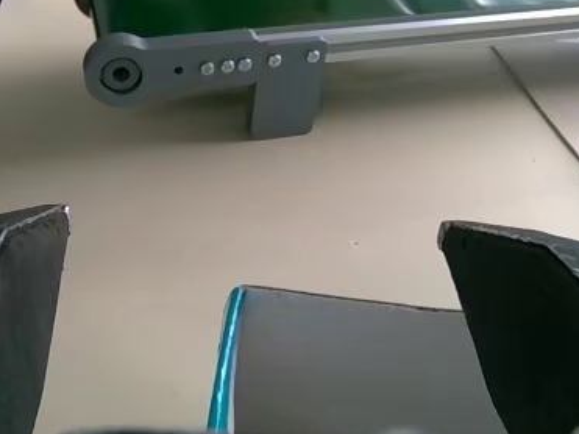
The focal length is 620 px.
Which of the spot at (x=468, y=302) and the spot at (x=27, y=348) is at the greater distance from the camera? the spot at (x=468, y=302)
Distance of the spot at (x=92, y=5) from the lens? 13.5 in
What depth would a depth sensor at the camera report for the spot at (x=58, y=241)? 3.7 in
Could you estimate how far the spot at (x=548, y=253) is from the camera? 3.1 in
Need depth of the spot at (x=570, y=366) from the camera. 2.9 in
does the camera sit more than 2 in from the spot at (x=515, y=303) yes
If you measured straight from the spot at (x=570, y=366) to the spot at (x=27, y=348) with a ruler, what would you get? 2.6 in
